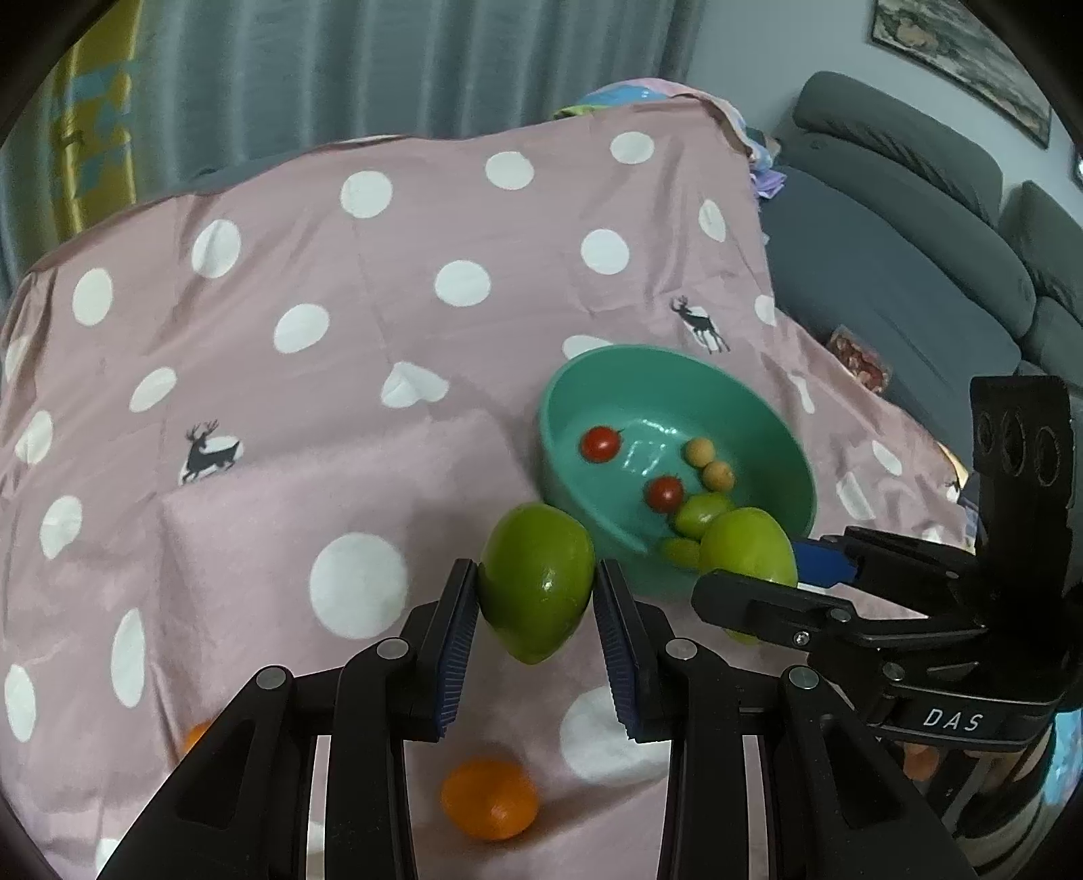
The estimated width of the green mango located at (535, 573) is 3 cm.
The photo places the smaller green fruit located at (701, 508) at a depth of 29 cm.
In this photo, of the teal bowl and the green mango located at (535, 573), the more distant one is the teal bowl.
